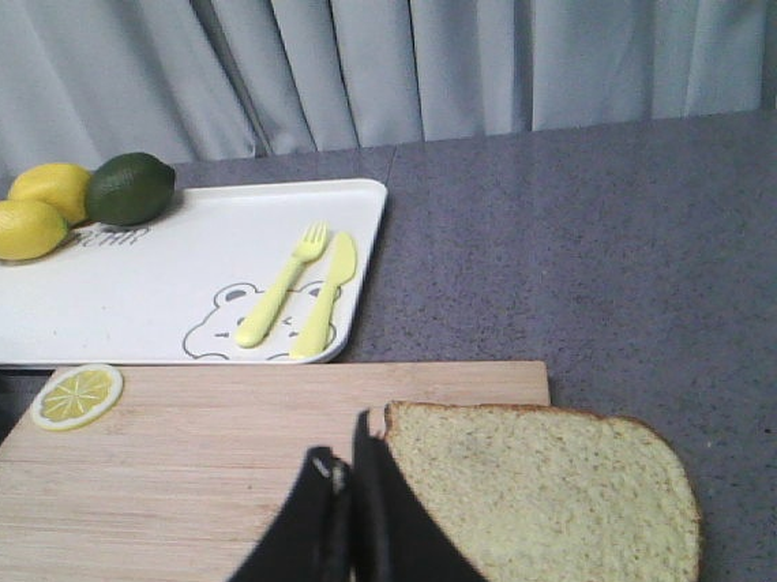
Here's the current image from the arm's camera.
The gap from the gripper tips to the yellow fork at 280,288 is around 16.0in.
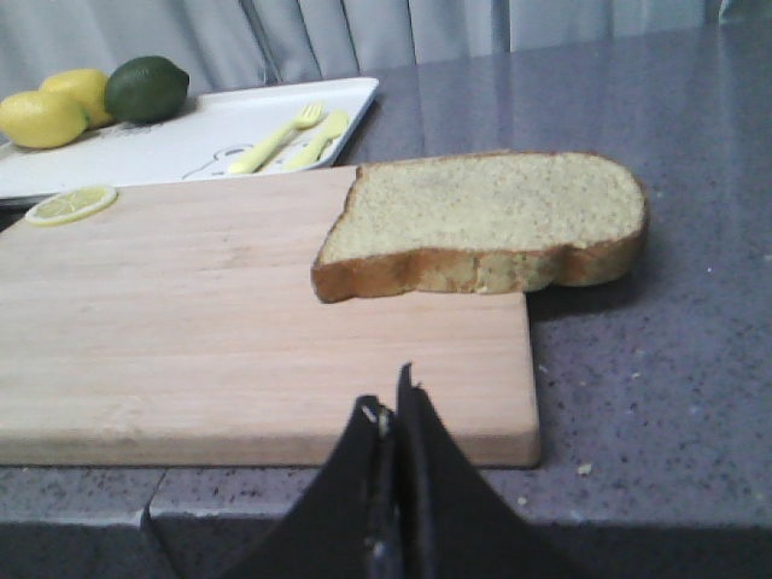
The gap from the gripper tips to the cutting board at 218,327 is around 6.2in.
